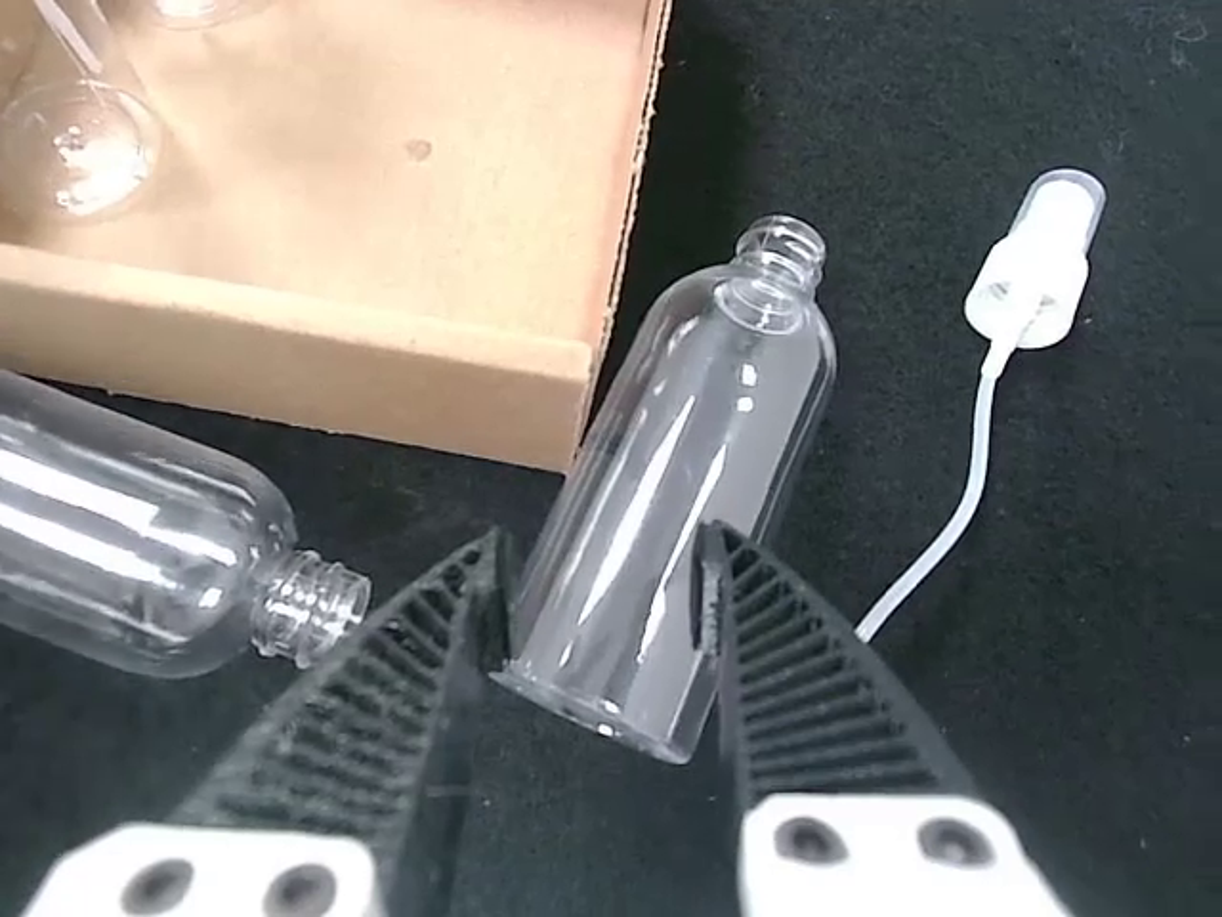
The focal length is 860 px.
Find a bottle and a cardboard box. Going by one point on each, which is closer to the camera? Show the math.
Bottle: at (697, 438), depth: about 15.9 cm
Cardboard box: at (371, 247), depth: about 20.5 cm
Comparison: 15.9 < 20.5
Answer: bottle
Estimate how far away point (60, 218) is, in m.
0.202
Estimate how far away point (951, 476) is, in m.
0.195
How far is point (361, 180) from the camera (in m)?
0.211
